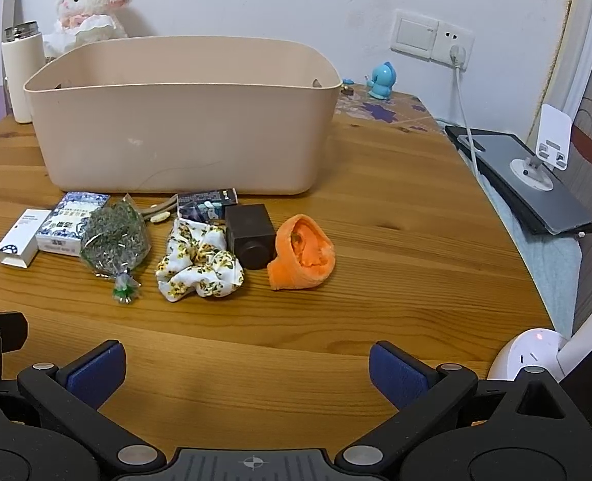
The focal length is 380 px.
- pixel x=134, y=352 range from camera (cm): 22.6
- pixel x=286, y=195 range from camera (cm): 38.4
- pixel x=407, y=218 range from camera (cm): 38.9
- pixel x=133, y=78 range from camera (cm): 43.7
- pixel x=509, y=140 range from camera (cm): 73.6
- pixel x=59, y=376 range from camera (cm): 7.9
